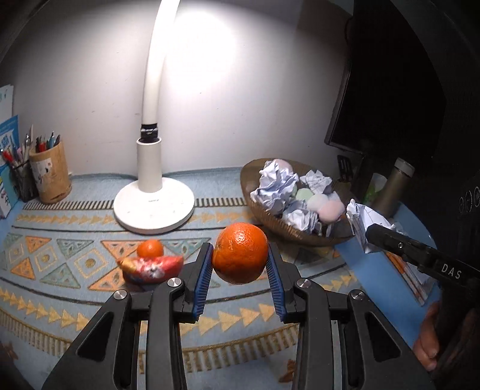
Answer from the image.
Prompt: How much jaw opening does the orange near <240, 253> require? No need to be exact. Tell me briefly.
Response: Somewhere near 0.03 meters.

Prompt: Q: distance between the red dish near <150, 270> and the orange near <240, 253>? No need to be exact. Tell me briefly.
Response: Close to 0.14 meters.

